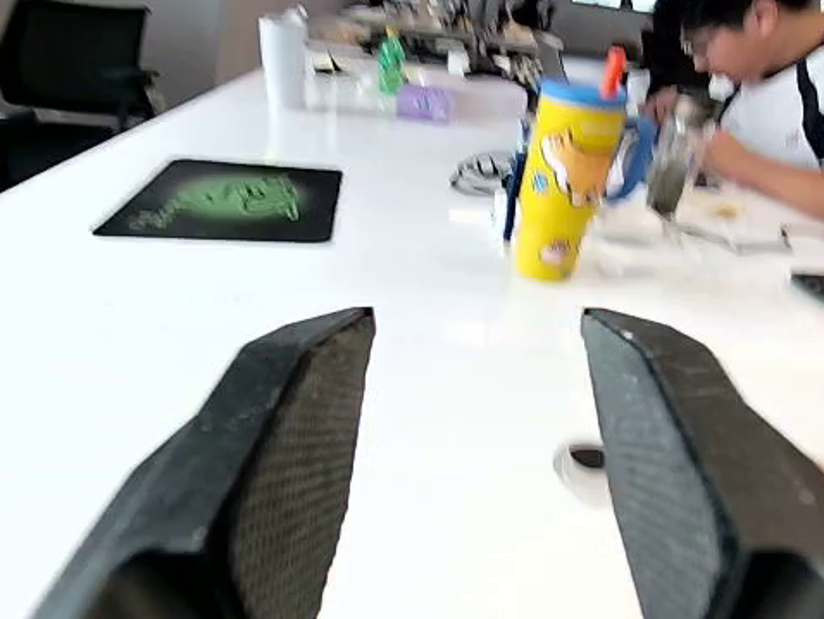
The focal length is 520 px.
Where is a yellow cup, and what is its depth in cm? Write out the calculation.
Position in the image: (585, 130)
Edges: (564, 278), (600, 95)
Size in the image = √((600 − 564)² + (278 − 95)²) = 187 px
Real size ≈ 19.1 cm
Depth = focal length × real size / size in the image = 520 × 19.1 / 187 = 53.1 cm
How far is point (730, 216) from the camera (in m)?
0.84
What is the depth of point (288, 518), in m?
0.06
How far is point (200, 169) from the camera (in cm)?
74.7
